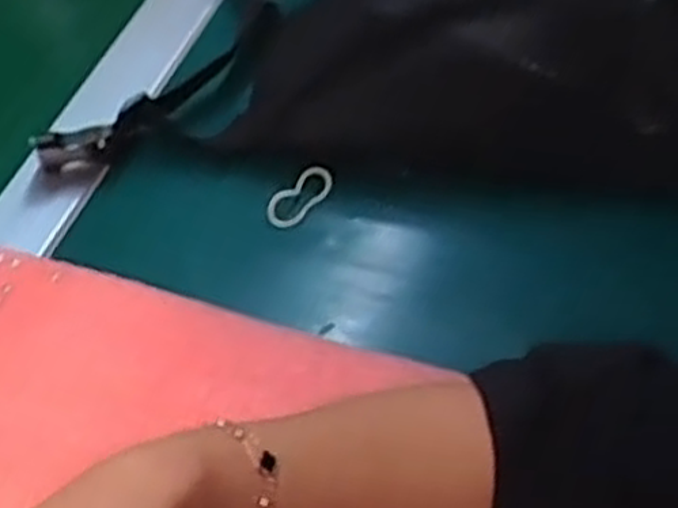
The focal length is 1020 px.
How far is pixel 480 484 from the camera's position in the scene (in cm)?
31.5

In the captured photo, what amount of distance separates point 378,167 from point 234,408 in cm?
14.4

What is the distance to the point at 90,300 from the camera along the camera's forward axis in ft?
1.461

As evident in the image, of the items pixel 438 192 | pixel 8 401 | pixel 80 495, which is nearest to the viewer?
pixel 80 495

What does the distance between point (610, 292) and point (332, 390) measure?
0.160 m

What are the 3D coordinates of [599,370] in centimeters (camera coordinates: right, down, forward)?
(8.5, 3.9, 34.6)

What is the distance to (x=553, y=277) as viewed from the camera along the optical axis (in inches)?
19.84

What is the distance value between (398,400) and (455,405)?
0.019 metres

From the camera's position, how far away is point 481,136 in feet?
1.638

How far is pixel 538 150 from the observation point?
50.6 cm

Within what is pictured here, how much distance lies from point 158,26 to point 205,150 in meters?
0.201

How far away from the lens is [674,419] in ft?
1.055

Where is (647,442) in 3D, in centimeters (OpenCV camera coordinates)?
(9.3, 5.8, 31.9)

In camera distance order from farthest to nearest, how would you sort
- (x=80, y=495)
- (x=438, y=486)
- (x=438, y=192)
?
(x=438, y=192)
(x=438, y=486)
(x=80, y=495)

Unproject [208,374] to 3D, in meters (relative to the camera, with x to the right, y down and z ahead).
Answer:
(-0.056, 0.052, 0.436)

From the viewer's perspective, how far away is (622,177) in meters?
0.517

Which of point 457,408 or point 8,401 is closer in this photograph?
point 457,408

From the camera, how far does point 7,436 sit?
402 mm

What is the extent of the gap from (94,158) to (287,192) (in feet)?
0.333

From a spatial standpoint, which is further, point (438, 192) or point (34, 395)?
point (438, 192)

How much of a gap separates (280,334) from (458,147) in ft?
0.421

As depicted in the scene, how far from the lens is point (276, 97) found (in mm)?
507
